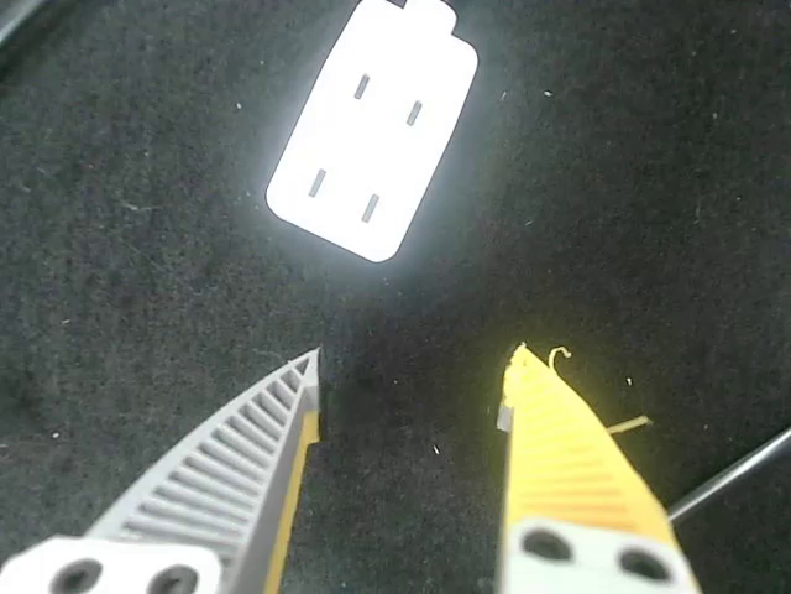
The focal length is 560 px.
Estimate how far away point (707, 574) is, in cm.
14.9
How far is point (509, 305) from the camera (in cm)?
13.8
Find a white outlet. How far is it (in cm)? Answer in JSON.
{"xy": [372, 137], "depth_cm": 11.2}
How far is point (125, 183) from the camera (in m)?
0.131
